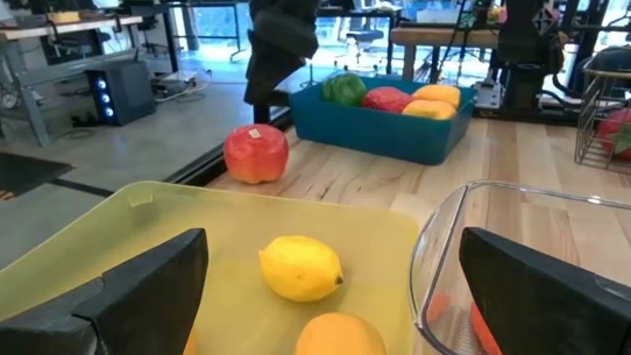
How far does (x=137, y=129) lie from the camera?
3.153 metres

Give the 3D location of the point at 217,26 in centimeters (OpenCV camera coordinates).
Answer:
(-139.6, -214.2, 528.8)

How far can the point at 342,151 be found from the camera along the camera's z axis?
0.564 meters

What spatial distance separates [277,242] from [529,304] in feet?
0.744

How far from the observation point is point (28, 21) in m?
2.718

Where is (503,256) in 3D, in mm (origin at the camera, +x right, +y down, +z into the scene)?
(44, 18, 89)

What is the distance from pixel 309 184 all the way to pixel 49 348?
428mm

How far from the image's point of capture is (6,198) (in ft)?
6.999

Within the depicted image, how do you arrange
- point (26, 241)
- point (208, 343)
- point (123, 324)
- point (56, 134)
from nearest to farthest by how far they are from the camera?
point (123, 324) < point (208, 343) < point (26, 241) < point (56, 134)

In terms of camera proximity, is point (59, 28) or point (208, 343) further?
point (59, 28)

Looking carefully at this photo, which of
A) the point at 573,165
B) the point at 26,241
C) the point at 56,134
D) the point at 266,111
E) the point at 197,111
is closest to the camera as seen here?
the point at 573,165

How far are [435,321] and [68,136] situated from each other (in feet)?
11.511

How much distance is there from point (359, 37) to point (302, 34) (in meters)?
4.751

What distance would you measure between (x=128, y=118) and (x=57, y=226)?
1.684m

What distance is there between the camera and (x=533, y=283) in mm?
79

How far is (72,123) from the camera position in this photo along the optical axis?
130.08 inches

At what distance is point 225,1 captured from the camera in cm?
468.6

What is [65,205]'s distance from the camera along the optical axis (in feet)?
6.752

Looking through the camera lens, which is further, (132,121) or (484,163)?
(132,121)

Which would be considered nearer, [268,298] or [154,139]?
[268,298]

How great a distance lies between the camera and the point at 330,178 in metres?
0.487

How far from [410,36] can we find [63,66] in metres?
2.661

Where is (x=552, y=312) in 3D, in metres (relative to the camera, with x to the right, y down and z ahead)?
(0.046, 0.026, 0.075)
